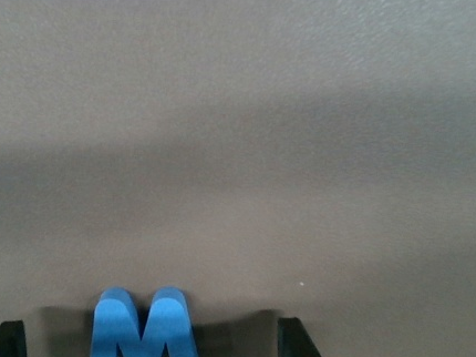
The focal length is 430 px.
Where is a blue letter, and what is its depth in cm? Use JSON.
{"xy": [115, 327], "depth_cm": 14.4}
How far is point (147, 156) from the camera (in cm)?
14.6
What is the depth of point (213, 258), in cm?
15.2
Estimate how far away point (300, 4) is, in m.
0.135
